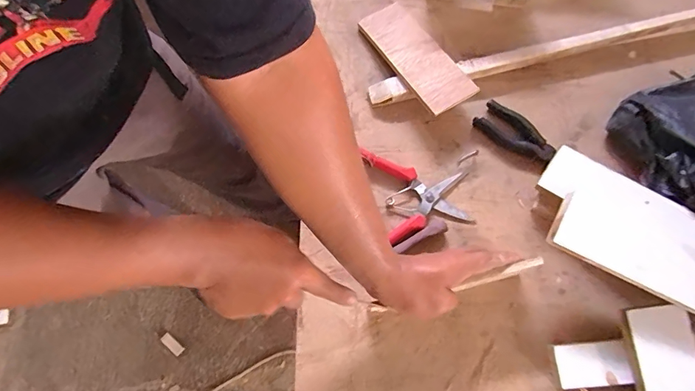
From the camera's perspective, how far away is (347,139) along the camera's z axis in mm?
363

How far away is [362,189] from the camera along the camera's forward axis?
15.67 inches

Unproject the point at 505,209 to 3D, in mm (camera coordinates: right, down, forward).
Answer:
(205, 19, 558)

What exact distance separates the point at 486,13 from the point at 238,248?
1.703 feet

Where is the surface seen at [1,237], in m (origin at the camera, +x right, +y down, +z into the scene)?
(-0.236, 0.028, 0.278)

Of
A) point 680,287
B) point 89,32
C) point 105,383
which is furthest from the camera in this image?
point 105,383

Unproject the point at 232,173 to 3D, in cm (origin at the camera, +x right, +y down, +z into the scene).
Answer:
(-22.0, -4.1, 79.5)

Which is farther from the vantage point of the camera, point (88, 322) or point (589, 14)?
point (88, 322)

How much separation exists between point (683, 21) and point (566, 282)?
402 millimetres

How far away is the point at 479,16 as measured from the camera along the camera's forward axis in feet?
2.106

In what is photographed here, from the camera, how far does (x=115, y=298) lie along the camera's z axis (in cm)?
119.5

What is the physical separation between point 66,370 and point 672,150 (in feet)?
4.744

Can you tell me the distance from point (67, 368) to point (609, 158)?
138.3 centimetres

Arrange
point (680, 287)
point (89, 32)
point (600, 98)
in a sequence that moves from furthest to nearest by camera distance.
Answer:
point (600, 98)
point (680, 287)
point (89, 32)

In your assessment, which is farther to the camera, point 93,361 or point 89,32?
point 93,361

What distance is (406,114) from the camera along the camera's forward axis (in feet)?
1.929

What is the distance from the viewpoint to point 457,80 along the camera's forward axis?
0.577 metres

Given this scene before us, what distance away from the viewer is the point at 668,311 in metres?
0.482

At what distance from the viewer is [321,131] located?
1.124 feet

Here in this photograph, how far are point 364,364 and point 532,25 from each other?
0.532m

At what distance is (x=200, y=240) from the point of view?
1.151 ft

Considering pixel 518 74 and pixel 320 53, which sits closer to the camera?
pixel 320 53

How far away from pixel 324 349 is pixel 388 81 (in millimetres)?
370
